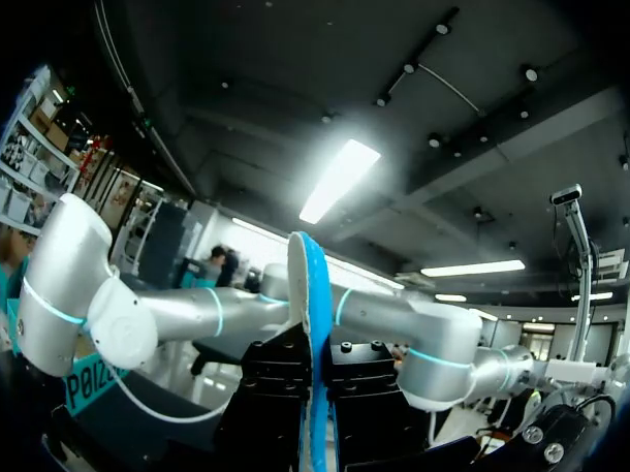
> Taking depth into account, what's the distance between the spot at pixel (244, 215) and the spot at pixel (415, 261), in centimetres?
About 367.0 centimetres apart.
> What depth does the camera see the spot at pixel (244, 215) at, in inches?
Roughly 164.2 inches.
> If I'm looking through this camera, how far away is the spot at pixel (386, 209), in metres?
Close to 2.719 metres.
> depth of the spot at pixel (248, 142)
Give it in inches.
111.4 inches.
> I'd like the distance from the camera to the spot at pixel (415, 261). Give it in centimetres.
Approximately 428.6 centimetres.
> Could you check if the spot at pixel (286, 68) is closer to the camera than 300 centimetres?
Yes
